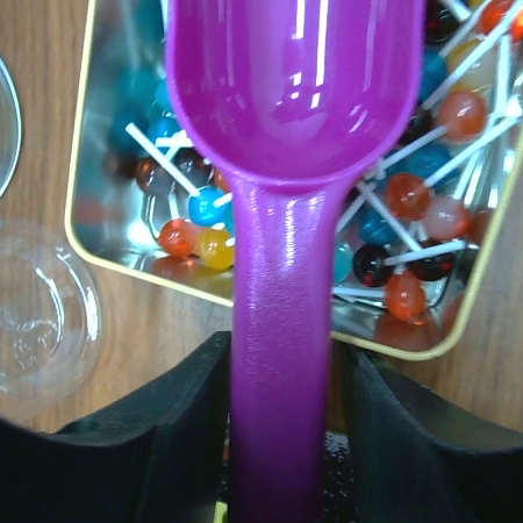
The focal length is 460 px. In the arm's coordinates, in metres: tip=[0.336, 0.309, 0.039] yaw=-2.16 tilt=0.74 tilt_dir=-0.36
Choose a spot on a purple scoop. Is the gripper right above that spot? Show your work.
Purple scoop: at (293, 92)
Going straight down, the gripper lands at: (284, 341)
Error right in the image ≈ 0.009 m
Error up in the image ≈ 0.072 m
Image right, in the arm's axes = (cos(yaw), sin(yaw)) = (cos(-2.16), sin(-2.16)) = (-0.556, -0.831)
Image up, in the arm's axes = (-sin(yaw), cos(yaw)) = (0.831, -0.556)
Move = error right × image right + error up × image up = 0.009 × (-0.556, -0.831) + 0.072 × (0.831, -0.556) = (0.055, -0.048) m
Goal = tip + move = (0.336, 0.309) + (0.055, -0.048) = (0.391, 0.261) m
Distance to move = √(0.055² + (-0.048)²) = 0.073 m
Lined up (within 0.02 m)? 0.073 ≥ 0.02, so no
